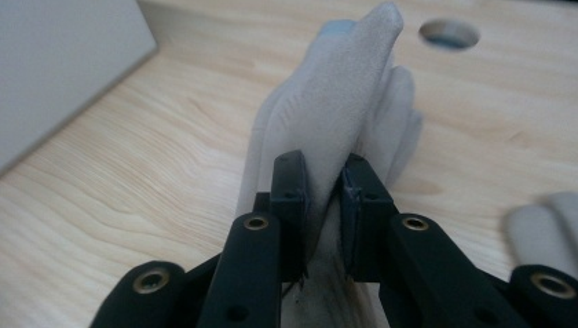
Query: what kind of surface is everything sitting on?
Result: it's a light wood-grain tabletop with a round hole in it.
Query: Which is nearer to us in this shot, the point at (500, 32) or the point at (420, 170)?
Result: The point at (420, 170)
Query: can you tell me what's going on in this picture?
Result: a black two-fingered gripper is pinching a pale grey fabric item that looks like a glove, with a similar pale item off to the right.
